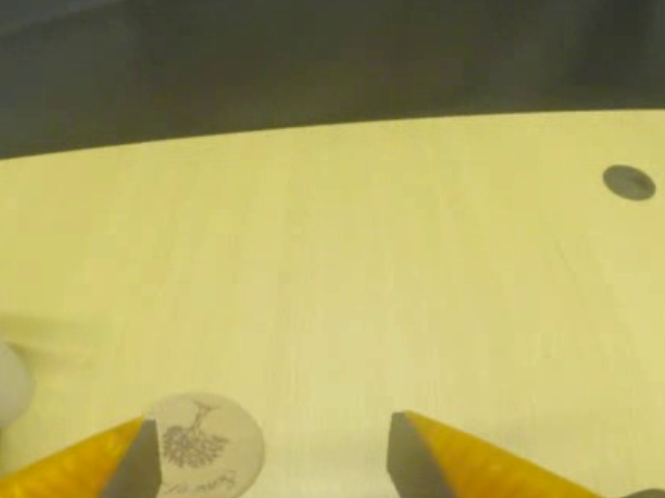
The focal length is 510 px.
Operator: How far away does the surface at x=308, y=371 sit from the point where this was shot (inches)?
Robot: 13 inches or so.
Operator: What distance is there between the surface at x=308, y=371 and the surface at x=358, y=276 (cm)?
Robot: I get 10 centimeters.
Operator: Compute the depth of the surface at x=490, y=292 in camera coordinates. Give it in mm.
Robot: The camera is 361 millimeters from the surface at x=490, y=292.
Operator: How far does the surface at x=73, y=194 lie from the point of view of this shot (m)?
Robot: Roughly 0.50 meters from the viewpoint.
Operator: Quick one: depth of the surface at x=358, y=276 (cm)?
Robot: The camera is 38 centimeters from the surface at x=358, y=276.
